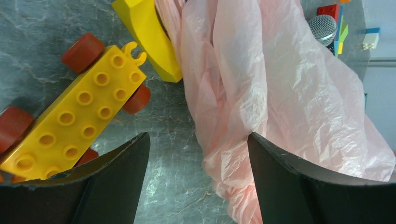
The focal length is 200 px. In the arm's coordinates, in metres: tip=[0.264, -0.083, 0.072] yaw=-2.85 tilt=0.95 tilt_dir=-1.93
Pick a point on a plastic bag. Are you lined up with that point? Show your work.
Plastic bag: pixel (280, 93)
Spot straight below the gripper: (155, 122)
Offset right in the picture: about 0.056 m
Offset up in the picture: about 0.031 m
Picture right, in the arm's axes = (cos(yaw), sin(yaw)) = (cos(-2.85), sin(-2.85)) = (-0.958, -0.287)
Picture up, in the arm's axes = (-sin(yaw), cos(yaw)) = (0.287, -0.958)
Move = offset right * picture right + offset up * picture up = 0.056 * (-0.958, -0.287) + 0.031 * (0.287, -0.958) = (-0.045, -0.046) m
New position = tip + move = (0.264, -0.083) + (-0.045, -0.046) = (0.219, -0.129) m
Distance to move = sqrt((-0.045)^2 + (-0.046)^2) = 0.064 m
Lined up (within 0.02 m)? 0.064 >= 0.02, so no
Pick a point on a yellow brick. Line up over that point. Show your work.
Yellow brick: pixel (75, 121)
Spot straight below the gripper: (155, 122)
Offset right in the picture: about -0.071 m
Offset up in the picture: about 0.016 m
Picture right, in the arm's axes = (cos(yaw), sin(yaw)) = (cos(-2.85), sin(-2.85)) = (-0.958, -0.287)
Picture up, in the arm's axes = (-sin(yaw), cos(yaw)) = (0.287, -0.958)
Move = offset right * picture right + offset up * picture up = -0.071 * (-0.958, -0.287) + 0.016 * (0.287, -0.958) = (0.073, 0.005) m
New position = tip + move = (0.264, -0.083) + (0.073, 0.005) = (0.337, -0.078) m
Distance to move = sqrt(0.073^2 + 0.005^2) = 0.073 m
Lined up to begin with (within 0.02 m)? 0.073 >= 0.02, so no
